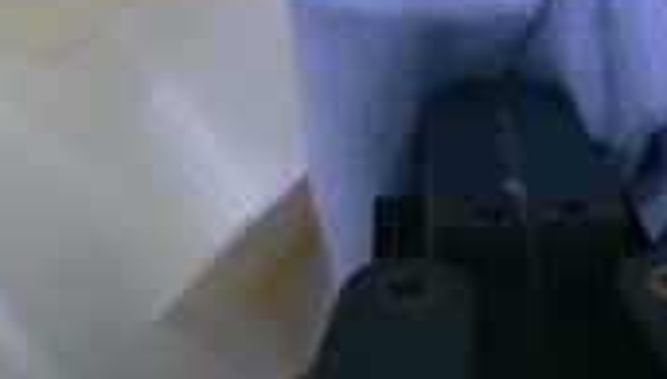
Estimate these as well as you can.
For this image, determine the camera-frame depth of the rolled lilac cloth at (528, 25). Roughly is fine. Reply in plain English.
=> Seen from the camera, the rolled lilac cloth at (528, 25) lies at a depth of 0.10 meters.
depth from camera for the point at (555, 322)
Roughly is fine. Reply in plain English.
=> From where the picture was taken, the point at (555, 322) is about 0.08 meters away.
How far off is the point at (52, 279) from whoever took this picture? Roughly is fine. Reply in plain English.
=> Relative to the camera, the point at (52, 279) sits at a depth of 0.10 meters.
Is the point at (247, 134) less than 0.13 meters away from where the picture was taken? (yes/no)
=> no
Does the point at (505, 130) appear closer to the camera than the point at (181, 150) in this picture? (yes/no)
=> yes
